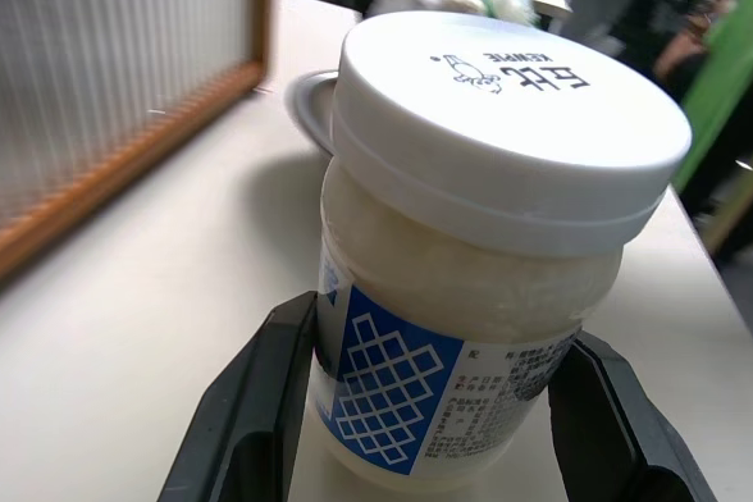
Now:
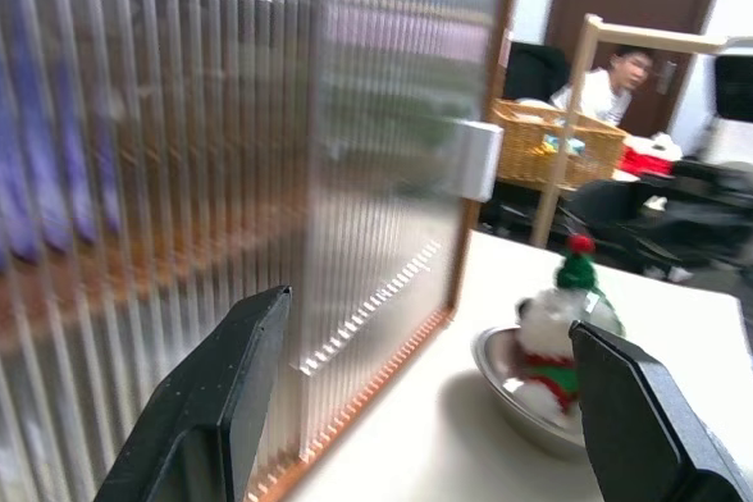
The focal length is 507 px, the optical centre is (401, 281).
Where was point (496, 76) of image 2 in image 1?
out of view
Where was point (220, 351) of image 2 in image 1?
on the gripper
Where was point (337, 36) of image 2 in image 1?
out of view
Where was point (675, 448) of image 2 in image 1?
on the gripper
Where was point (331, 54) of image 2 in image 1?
out of view
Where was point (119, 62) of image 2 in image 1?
out of view
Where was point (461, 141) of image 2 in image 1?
out of view
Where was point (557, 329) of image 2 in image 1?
hidden
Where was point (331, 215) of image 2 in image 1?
out of view
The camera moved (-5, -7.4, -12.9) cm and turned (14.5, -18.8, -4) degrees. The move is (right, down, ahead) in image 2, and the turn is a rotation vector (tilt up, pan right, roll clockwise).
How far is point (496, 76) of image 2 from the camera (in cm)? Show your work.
Same point in image 1: out of view, so can't triangulate
Depth by eye ≈ 38.3 cm
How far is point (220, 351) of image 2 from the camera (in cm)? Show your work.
Same point in image 1: it moves with the camera, so can't triangulate
Depth by eye ≈ 7.9 cm
